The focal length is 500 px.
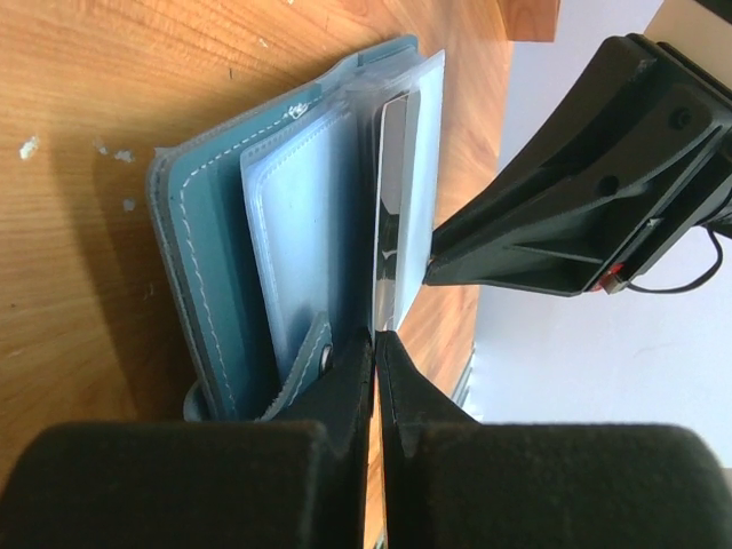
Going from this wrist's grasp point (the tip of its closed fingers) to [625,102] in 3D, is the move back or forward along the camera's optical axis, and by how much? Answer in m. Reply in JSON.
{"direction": "forward", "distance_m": 0.049}

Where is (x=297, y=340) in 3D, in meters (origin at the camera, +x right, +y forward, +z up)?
(-0.015, 0.109, -0.014)

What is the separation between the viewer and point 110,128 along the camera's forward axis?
0.249ft

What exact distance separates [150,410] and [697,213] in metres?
0.216

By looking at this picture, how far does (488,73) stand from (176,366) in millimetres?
423

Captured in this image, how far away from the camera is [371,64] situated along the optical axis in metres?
0.157

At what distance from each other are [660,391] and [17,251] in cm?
76.7

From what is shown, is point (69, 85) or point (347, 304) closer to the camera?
point (69, 85)

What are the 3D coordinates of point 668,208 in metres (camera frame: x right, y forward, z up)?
(0.129, 0.205, 0.028)

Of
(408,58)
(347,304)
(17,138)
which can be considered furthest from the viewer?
(408,58)

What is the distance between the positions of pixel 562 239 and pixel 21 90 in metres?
0.199

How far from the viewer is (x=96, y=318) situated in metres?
0.079

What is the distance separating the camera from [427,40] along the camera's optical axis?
0.233m

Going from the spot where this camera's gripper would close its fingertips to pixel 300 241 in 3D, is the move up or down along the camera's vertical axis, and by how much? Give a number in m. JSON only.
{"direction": "up", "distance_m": 0.027}

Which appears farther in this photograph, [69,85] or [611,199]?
[611,199]

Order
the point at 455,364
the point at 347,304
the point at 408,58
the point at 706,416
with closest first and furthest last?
the point at 347,304
the point at 408,58
the point at 455,364
the point at 706,416

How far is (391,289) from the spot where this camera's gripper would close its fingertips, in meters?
0.018

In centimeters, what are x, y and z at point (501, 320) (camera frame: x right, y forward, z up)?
(19.9, 72.0, -6.8)

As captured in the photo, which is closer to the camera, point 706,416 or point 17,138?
point 17,138

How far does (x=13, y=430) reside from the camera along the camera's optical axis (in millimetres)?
68

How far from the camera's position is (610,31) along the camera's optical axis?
61.7 centimetres

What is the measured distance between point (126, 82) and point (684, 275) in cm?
71.9

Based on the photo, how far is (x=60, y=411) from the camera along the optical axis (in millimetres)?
75

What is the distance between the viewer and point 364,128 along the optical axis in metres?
0.127

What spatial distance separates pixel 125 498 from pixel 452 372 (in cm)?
50.1

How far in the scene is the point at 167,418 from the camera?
0.101m

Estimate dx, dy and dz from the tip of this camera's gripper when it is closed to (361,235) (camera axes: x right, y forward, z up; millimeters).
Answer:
(-5, -9, 31)
